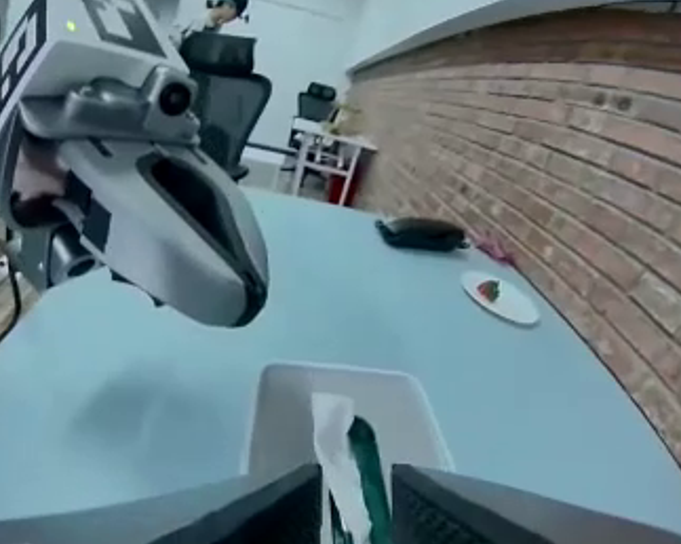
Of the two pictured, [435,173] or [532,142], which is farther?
[435,173]

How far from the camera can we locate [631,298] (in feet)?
1.400

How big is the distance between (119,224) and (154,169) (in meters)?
0.043

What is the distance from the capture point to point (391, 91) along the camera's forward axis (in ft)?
7.094

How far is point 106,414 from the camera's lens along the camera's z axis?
198mm

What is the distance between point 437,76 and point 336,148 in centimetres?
109.9

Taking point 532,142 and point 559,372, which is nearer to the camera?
point 559,372

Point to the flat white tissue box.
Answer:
(414, 416)

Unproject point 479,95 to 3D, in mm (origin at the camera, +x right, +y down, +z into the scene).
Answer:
(490, -643, 1030)

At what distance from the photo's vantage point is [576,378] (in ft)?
1.278

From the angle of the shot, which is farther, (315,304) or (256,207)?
(256,207)

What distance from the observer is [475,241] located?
79.3 cm

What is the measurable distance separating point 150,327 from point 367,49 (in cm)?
310.7

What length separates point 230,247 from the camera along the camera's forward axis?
0.440ft

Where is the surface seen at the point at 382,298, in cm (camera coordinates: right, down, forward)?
(5.9, 3.6, 44.1)

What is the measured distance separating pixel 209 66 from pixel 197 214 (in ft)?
4.517

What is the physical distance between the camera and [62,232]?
13.7 cm

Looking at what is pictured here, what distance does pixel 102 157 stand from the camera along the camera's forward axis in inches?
4.40
